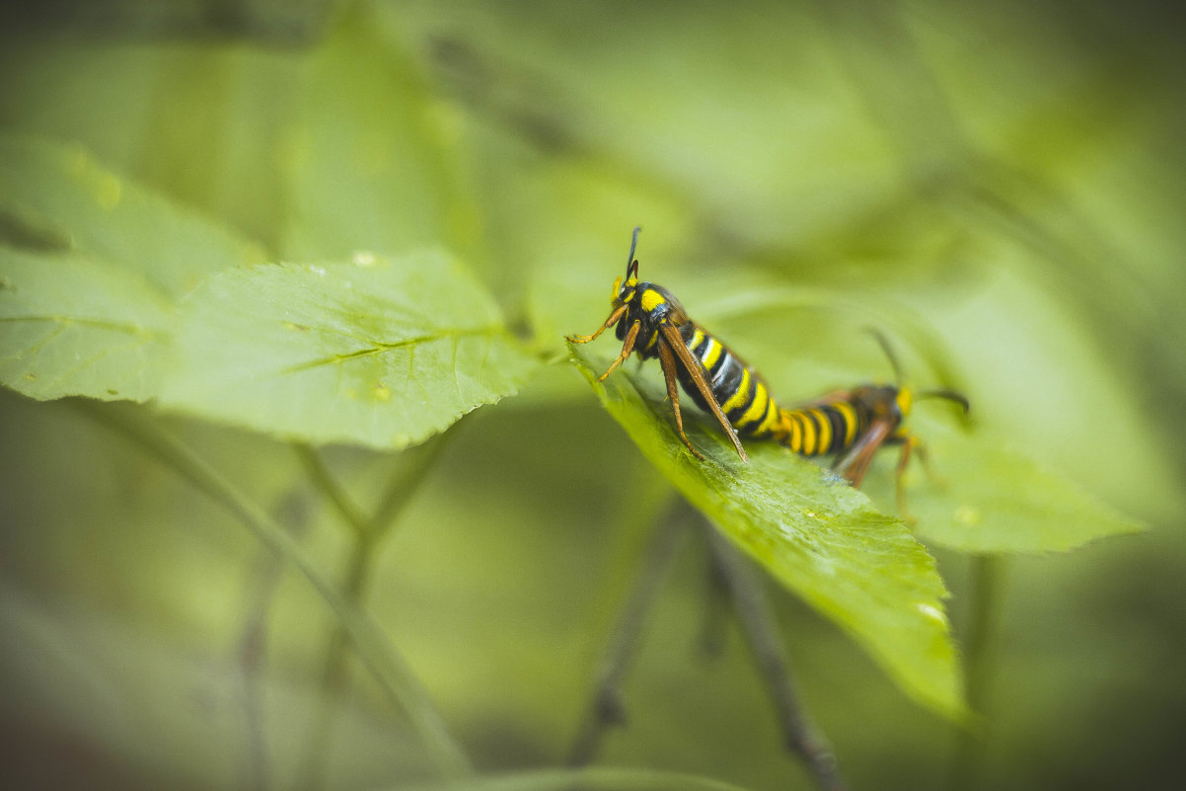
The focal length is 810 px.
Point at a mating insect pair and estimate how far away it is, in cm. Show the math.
Pixel: (750, 392)
Opposite edges: (608, 321), (921, 449)
Apparent span = √((921 - 608)² + (449 - 321)²) = 338 px
True span ≈ 5.5 cm
Depth = focal length · true span / apparent span = 810 · 5.5 / 338 = 13.2 cm
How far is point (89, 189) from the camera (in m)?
0.151
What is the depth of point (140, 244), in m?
0.152
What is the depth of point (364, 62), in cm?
18.0
